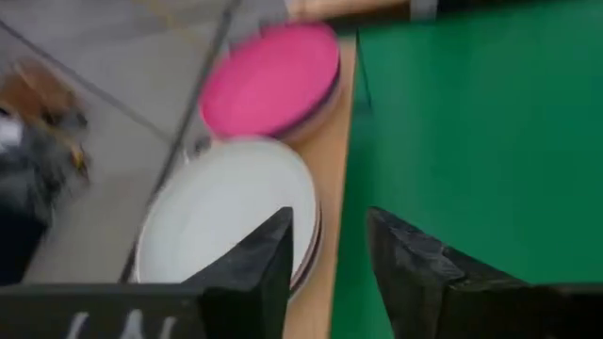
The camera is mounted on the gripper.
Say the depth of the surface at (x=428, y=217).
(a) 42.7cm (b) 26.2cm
a
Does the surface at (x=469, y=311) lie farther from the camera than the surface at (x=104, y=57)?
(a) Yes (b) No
b
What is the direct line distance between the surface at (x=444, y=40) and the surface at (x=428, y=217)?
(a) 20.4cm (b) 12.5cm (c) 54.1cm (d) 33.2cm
d
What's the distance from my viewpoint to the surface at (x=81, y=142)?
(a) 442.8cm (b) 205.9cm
b
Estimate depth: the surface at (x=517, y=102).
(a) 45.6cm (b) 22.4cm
a
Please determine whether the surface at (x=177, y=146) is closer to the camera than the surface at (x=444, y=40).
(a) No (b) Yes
a
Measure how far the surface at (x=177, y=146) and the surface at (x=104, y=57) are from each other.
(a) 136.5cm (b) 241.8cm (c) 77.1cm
a
